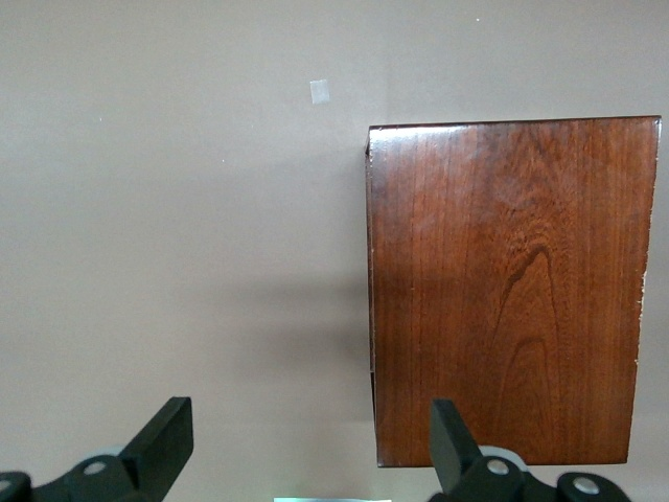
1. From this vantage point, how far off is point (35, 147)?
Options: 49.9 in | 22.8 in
22.8 in
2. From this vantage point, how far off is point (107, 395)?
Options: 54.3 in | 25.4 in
25.4 in
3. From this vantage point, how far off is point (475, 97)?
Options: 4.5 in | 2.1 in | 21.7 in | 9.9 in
21.7 in
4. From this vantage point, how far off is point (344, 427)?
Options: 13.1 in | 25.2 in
25.2 in
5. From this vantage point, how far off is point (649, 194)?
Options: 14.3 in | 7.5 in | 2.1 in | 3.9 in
14.3 in
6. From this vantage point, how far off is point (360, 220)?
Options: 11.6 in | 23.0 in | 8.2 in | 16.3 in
23.0 in
